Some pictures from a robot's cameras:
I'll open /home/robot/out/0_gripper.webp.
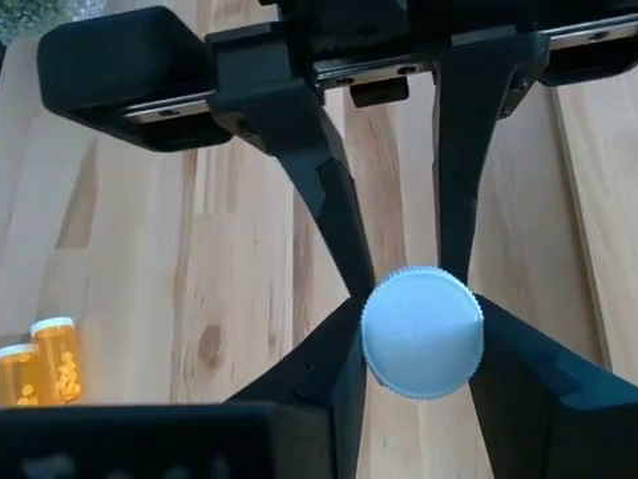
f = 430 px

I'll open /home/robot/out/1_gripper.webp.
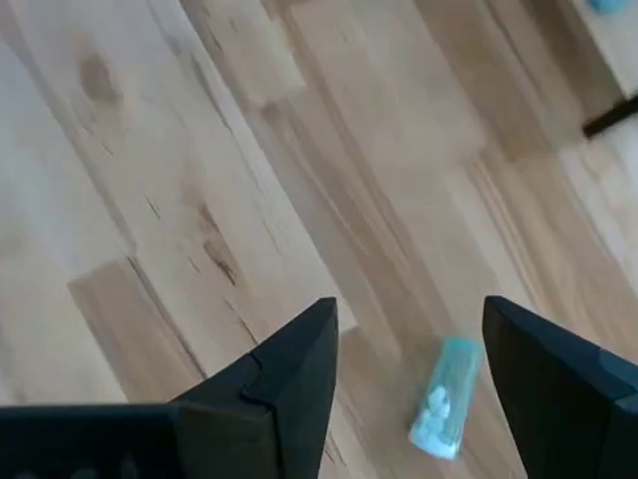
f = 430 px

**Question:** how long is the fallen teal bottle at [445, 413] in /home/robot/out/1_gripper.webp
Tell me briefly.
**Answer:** I'd put the fallen teal bottle at [445, 413] in /home/robot/out/1_gripper.webp at 0.068 m.

